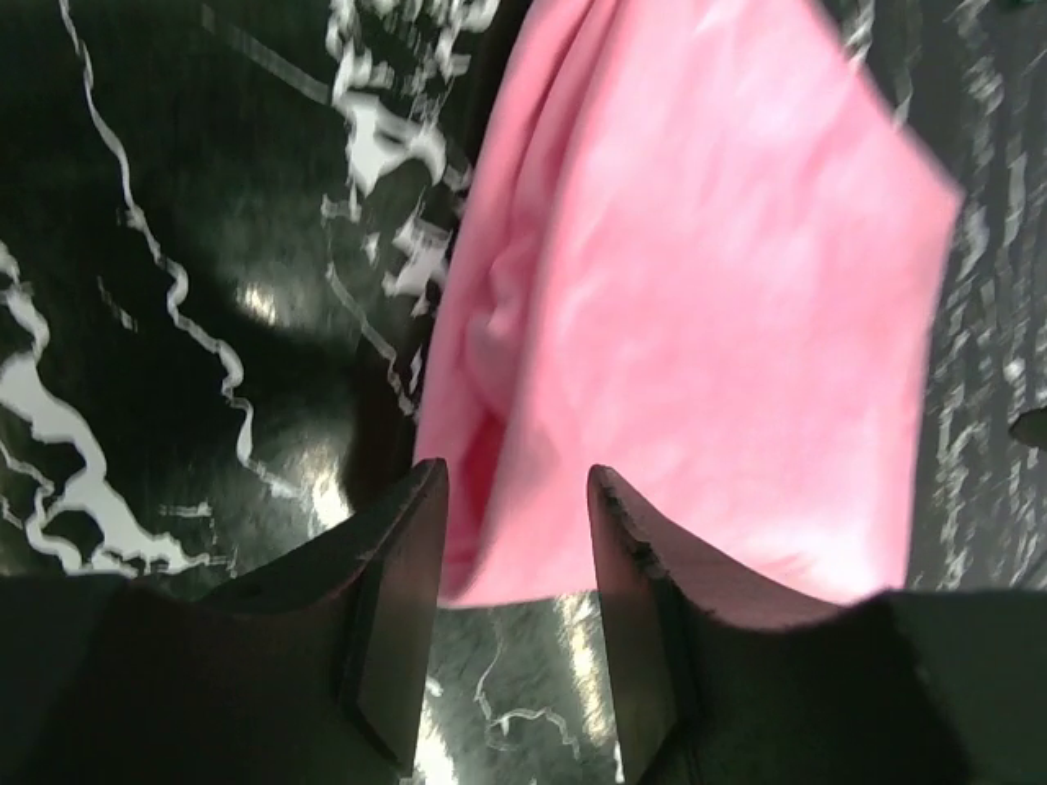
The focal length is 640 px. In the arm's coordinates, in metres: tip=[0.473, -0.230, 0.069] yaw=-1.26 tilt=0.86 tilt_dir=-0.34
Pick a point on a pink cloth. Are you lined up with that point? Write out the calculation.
Pink cloth: pixel (692, 293)
Spot straight below the gripper: (488, 466)
Gap right in the picture: about 0.085 m
Gap up in the picture: about 0.041 m
Picture right, in the arm's axes = (cos(yaw), sin(yaw)) = (cos(-1.26), sin(-1.26)) = (0.306, -0.952)
Picture up, in the arm's axes = (-sin(yaw), cos(yaw)) = (0.952, 0.306)
Move = gap right * picture right + gap up * picture up = 0.085 * (0.306, -0.952) + 0.041 * (0.952, 0.306) = (0.065, -0.068) m
Goal = tip + move = (0.473, -0.230) + (0.065, -0.068) = (0.538, -0.298) m
Distance to move = sqrt(0.065^2 + (-0.068)^2) = 0.094 m
Lined up (within 0.02 m)? 0.094 >= 0.02, so no
